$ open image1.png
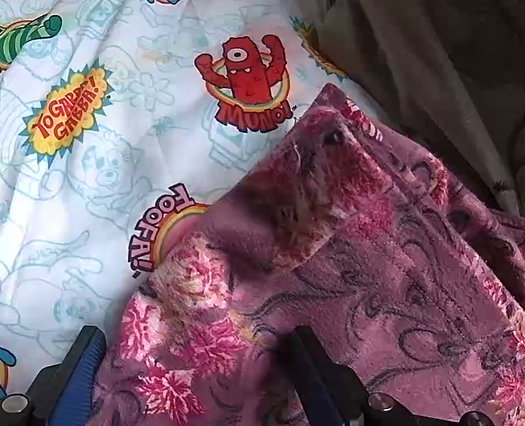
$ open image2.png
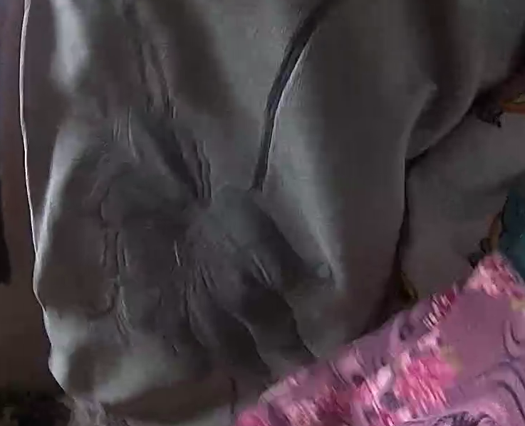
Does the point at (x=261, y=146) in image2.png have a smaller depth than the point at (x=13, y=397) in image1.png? no
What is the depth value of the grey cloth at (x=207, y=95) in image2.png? 5.8 inches
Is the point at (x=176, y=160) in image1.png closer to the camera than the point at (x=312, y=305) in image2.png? yes
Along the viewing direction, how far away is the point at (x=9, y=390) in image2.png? 37.8 inches
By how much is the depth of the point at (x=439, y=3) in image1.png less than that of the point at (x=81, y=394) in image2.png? 7.8 inches
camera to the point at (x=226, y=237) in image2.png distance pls 7.1 inches
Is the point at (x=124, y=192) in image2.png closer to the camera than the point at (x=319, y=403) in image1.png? no
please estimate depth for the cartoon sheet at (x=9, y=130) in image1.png 4.5 inches
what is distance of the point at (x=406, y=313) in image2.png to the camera 5.5 inches
